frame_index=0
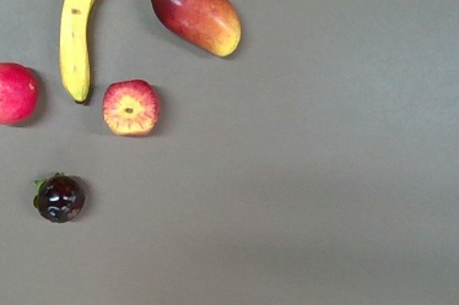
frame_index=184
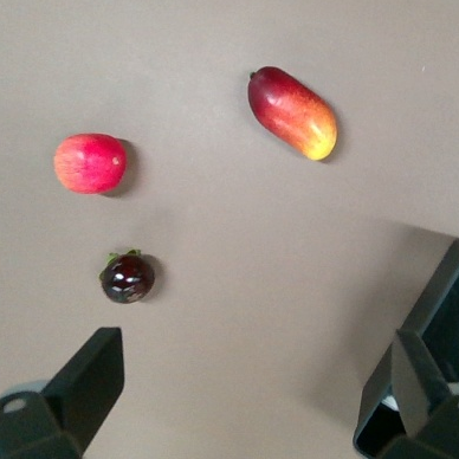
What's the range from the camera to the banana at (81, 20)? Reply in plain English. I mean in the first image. Depth: 55.9 centimeters.
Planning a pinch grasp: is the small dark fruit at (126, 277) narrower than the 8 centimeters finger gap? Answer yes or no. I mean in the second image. Yes
